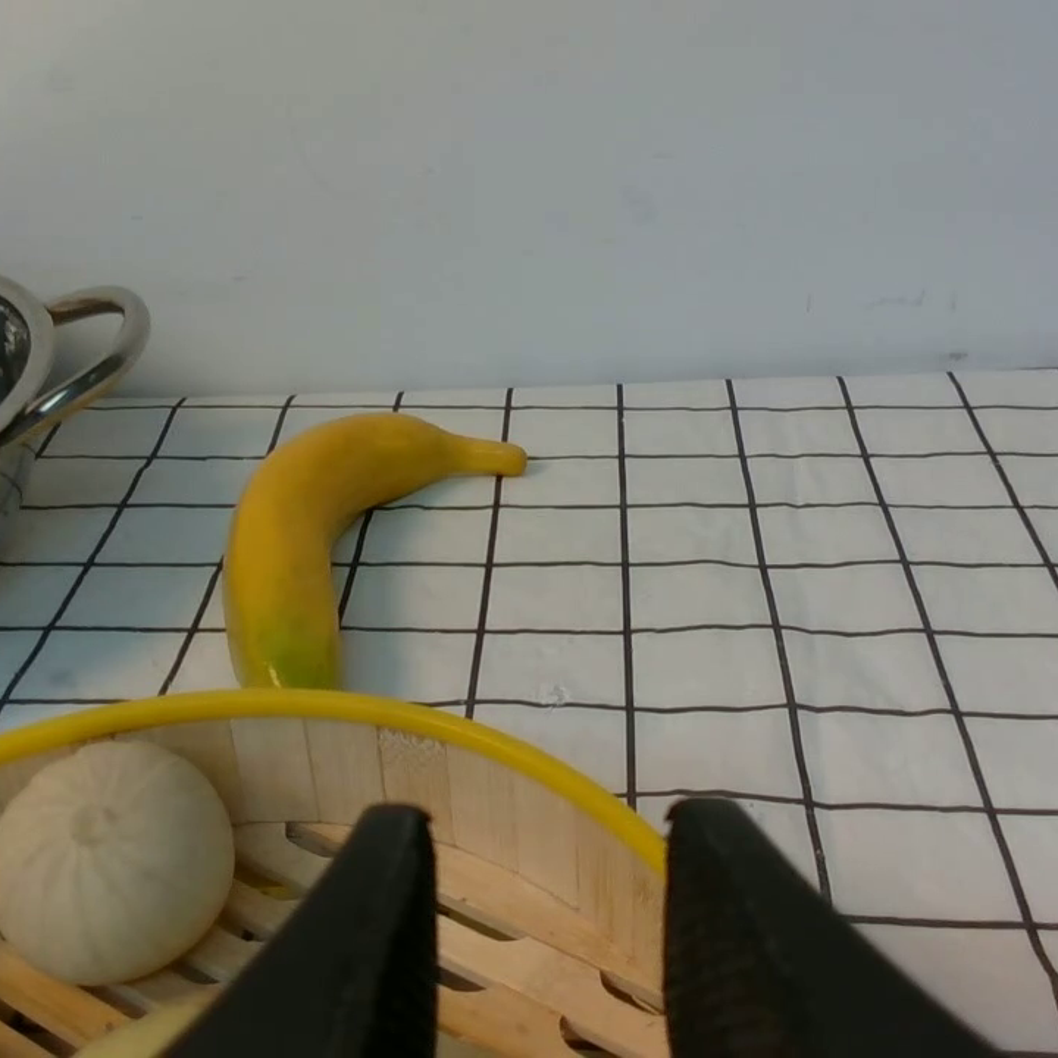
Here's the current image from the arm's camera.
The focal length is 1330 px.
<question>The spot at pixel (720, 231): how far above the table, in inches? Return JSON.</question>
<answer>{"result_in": 2.6}</answer>
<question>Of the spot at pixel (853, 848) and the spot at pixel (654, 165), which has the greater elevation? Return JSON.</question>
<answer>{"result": "spot at pixel (654, 165)"}</answer>
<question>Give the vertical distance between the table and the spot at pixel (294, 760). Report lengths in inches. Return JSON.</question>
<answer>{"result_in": 1.8}</answer>
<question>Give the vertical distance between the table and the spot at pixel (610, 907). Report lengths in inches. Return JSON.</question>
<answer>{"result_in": 1.4}</answer>
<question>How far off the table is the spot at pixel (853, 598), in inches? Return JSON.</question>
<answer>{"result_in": 0.0}</answer>
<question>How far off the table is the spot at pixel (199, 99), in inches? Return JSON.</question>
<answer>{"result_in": 4.9}</answer>
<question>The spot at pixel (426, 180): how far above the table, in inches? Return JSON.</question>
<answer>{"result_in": 3.6}</answer>
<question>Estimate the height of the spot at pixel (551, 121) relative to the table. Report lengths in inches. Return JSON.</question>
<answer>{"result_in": 4.4}</answer>
